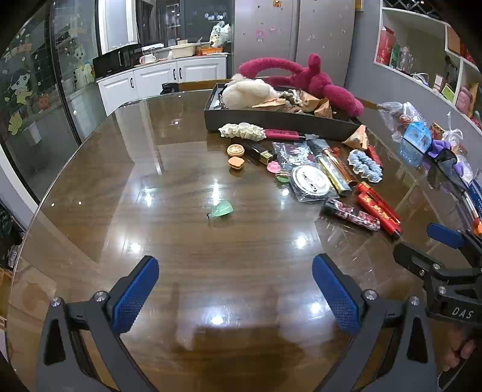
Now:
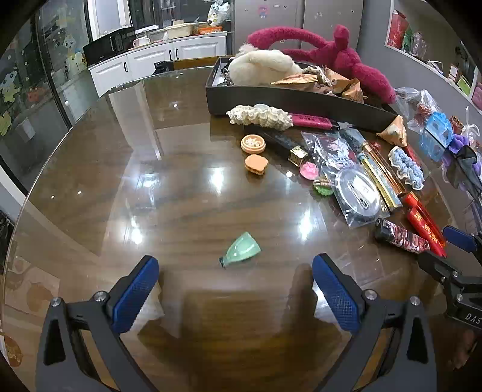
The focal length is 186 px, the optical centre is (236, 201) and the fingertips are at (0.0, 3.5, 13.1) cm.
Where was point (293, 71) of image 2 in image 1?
[270, 96]
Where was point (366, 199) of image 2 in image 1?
[316, 184]
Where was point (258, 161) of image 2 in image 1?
[237, 161]
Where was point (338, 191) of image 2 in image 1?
[292, 178]
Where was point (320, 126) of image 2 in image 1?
[289, 137]
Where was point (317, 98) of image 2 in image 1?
[288, 116]
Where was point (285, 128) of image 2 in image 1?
[259, 139]
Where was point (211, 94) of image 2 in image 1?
[208, 115]
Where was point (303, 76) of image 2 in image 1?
[276, 100]
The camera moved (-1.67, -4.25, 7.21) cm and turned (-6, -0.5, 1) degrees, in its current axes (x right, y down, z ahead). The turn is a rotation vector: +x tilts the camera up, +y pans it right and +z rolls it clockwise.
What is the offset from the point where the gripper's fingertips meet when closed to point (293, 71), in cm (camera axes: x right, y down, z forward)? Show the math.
In image 1: (270, 96)
Lens distortion: too large to triangulate
Depth ~ 19.9 cm
Right of the camera ~ 7.9 cm
Down from the camera ~ -17.8 cm
Offset = (right, down, depth) - fingertips = (7.9, -17.8, 19.9) - (0.0, 3.5, 13.1) = (7.9, -21.3, 6.8) cm
Would the fingertips close on that exact spot? no
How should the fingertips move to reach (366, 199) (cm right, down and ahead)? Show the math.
In image 1: (316, 184)
Lens distortion: too large to triangulate
Depth ~ 13.7 cm
Right of the camera ~ 11.8 cm
Down from the camera ~ -0.2 cm
Offset = (right, down, depth) - fingertips = (11.8, -0.2, 13.7) - (0.0, 3.5, 13.1) = (11.8, -3.7, 0.6) cm
Would the fingertips close on that exact spot? no
